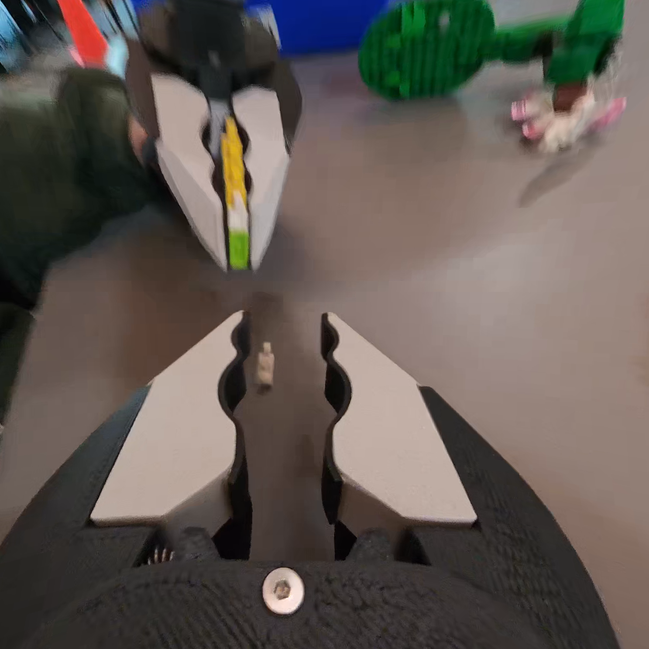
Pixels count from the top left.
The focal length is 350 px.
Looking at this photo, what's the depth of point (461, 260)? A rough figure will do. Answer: 22 cm
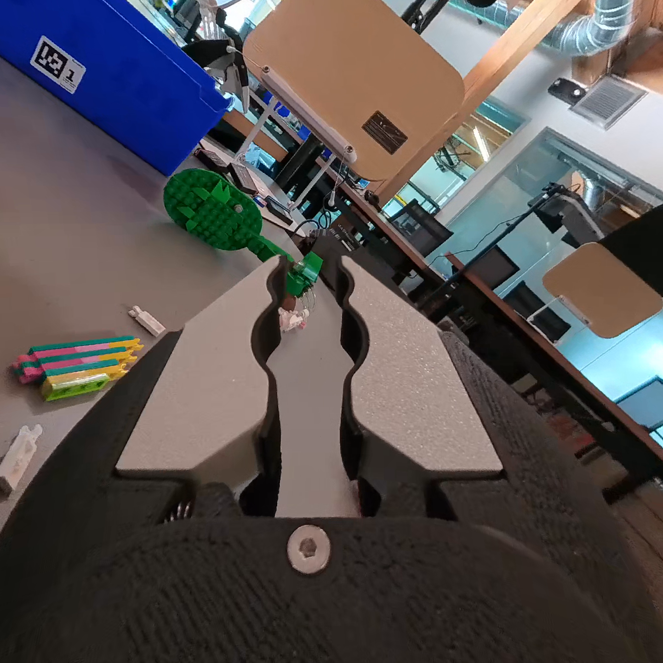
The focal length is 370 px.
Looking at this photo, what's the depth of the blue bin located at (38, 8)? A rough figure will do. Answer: 28 cm
